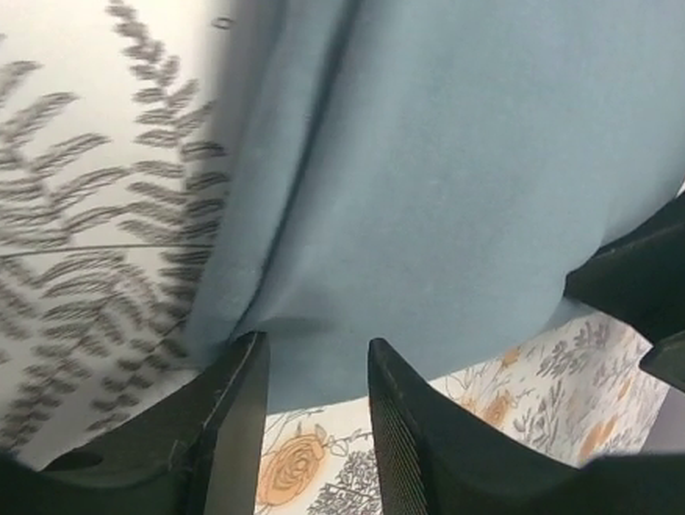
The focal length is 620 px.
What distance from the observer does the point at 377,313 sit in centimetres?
16.1

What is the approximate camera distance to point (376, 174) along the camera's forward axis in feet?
0.438

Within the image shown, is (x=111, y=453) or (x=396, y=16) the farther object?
(x=396, y=16)

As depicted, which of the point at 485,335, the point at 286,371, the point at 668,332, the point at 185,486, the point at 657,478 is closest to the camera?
the point at 657,478

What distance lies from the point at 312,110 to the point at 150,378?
0.233ft

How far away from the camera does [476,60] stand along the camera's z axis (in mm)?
142

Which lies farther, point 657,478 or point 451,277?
point 451,277

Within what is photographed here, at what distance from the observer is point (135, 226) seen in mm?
123

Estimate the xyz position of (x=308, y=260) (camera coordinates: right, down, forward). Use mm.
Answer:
(-7, 1, 132)

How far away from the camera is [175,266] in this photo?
0.440 ft

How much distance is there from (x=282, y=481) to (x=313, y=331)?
0.069 metres

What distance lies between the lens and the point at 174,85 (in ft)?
0.391

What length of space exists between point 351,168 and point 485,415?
208mm

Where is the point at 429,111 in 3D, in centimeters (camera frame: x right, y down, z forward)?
(1.9, -3.2, 13.8)

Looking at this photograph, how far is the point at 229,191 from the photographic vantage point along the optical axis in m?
0.138

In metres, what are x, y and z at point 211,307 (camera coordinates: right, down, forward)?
(-0.029, 0.011, 0.135)

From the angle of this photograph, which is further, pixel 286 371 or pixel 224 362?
pixel 286 371

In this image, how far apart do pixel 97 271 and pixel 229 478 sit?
5.4cm

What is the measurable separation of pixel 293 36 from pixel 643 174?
7.42 inches

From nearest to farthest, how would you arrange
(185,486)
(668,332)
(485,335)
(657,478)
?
(657,478) < (185,486) < (485,335) < (668,332)

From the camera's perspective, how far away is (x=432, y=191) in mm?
151

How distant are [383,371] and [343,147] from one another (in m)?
0.045

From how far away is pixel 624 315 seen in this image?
0.297 m
